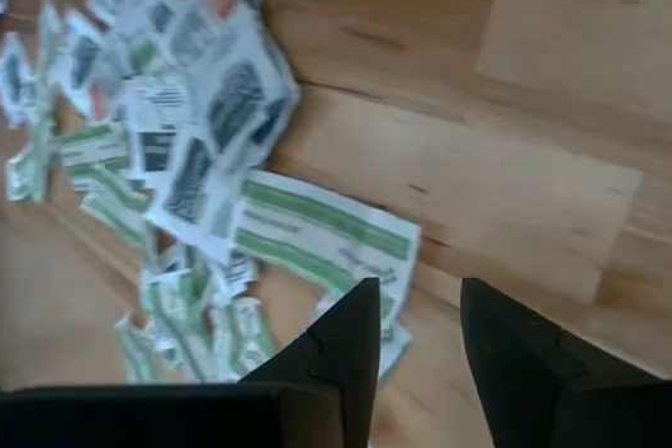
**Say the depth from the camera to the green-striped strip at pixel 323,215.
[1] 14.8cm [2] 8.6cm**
[1]

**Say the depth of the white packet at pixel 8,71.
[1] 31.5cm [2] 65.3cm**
[1]

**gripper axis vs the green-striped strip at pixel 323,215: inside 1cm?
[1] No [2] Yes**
[1]

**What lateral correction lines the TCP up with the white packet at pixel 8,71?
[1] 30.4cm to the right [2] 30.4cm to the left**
[2]

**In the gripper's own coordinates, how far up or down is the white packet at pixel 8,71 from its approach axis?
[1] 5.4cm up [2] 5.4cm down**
[1]

